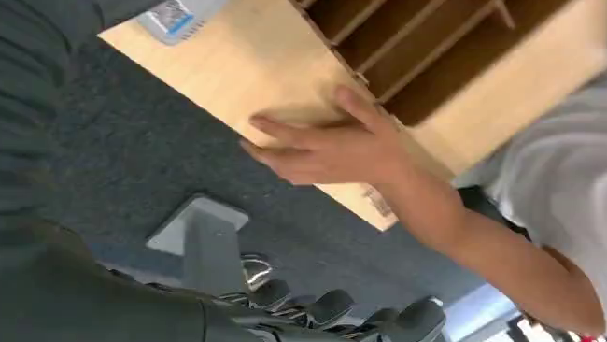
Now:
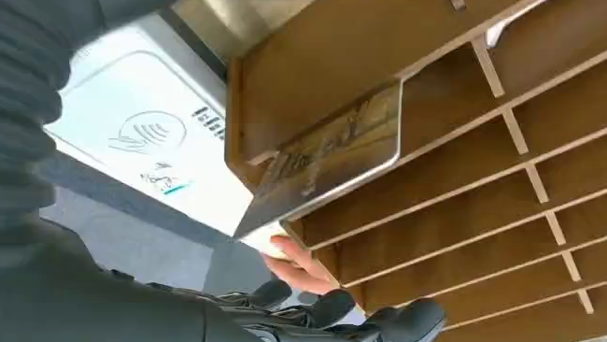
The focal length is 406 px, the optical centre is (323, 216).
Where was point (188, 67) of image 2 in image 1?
out of view
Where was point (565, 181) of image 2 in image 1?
out of view
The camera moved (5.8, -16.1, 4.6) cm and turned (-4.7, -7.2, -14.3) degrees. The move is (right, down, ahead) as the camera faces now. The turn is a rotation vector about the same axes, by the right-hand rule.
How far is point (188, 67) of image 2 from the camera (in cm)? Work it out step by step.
In image 1: out of view, so can't triangulate
Depth by eye ~ 17.2 cm
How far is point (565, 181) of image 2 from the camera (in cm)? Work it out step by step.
In image 1: out of view, so can't triangulate
Depth by eye ~ 16.3 cm
